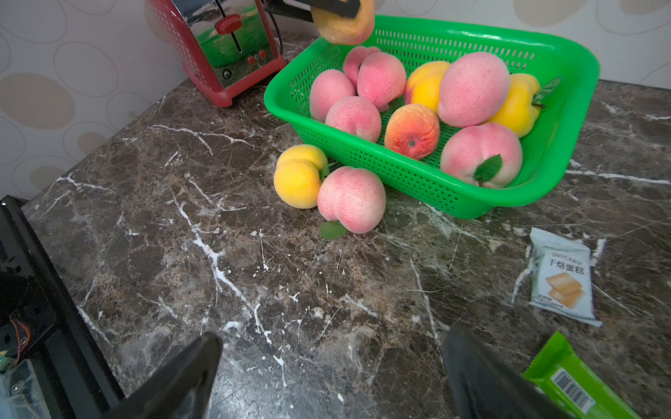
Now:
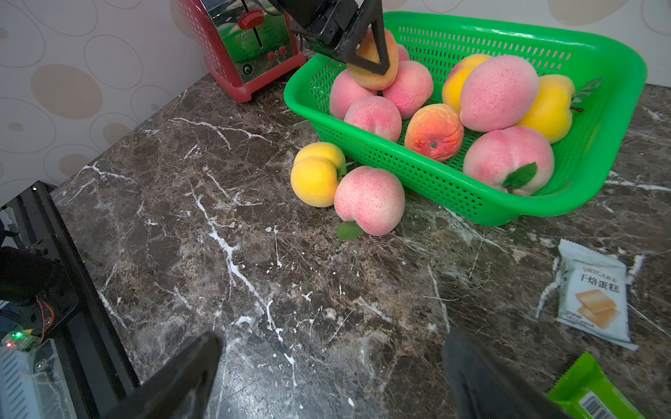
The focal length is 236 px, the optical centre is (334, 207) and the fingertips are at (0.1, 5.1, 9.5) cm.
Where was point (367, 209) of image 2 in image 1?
[349, 208]
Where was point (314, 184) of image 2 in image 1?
[297, 186]
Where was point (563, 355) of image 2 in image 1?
[537, 336]
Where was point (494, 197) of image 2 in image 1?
[468, 191]
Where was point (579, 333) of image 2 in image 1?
[550, 314]
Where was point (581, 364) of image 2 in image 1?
[553, 343]
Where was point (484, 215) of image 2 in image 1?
[460, 209]
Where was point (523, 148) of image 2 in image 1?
[493, 142]
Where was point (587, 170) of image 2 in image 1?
[550, 161]
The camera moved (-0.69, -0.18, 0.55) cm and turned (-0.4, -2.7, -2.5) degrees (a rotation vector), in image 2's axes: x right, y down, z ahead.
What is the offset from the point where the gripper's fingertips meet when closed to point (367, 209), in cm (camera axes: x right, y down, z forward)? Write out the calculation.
Same point in image 1: (349, 208)
Lens distortion: small
Without the rotation = (349, 208) rotated by (0.4, 2.7, 2.5) degrees = (360, 207)
Disparity in x = 360 − 367 = -7 px, too small to triangulate
Depth ≈ 25.2 cm
Right of the camera = (x − centre x) × depth ÷ focal length = (367 − 334) × 25.2 ÷ 236 = 3.5 cm
Down from the camera = (y − centre y) × depth ÷ focal length = (209 − 207) × 25.2 ÷ 236 = 0.2 cm
Offset = (right, down, depth) − fingertips = (3.5, 0.2, 25.2) − (0.1, 5.1, 9.5) = (3.4, -4.9, 15.7) cm
Would closing now pinch that exact spot? no
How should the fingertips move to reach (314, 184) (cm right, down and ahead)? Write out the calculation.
Same point in image 1: (297, 186)
Lens distortion: small
Without the rotation = (297, 186) rotated by (0.4, 2.7, 2.5) degrees = (309, 183)
Disparity in x = 309 − 314 = -5 px, too small to triangulate
Depth ≈ 29.3 cm
Right of the camera ≈ -2.5 cm
Down from the camera ≈ -2.7 cm
Offset = (right, down, depth) − fingertips = (-2.5, -2.7, 29.3) − (0.1, 5.1, 9.5) = (-2.6, -7.8, 19.8) cm
Would closing now pinch that exact spot? no
